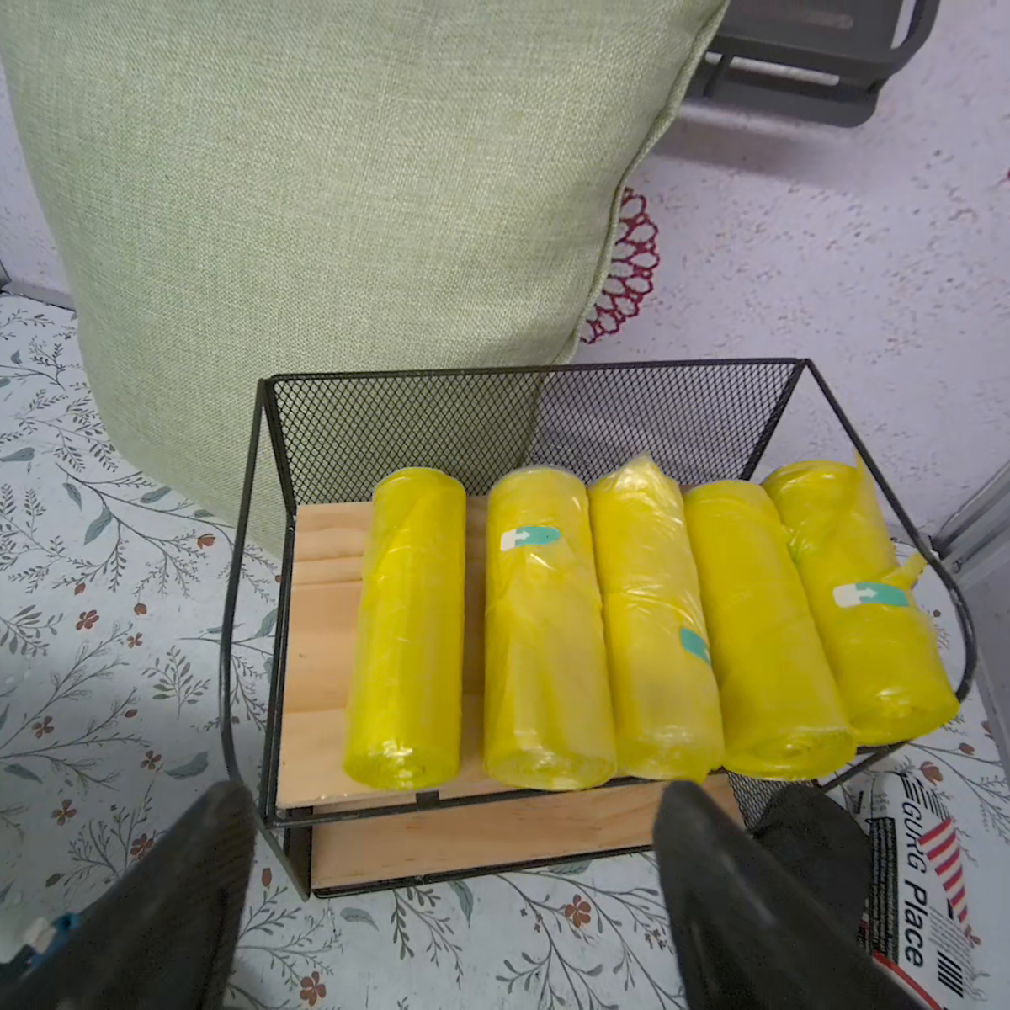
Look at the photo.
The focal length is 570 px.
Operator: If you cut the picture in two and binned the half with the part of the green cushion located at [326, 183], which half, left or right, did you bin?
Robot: left
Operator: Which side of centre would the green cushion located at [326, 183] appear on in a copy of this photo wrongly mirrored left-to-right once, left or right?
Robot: right
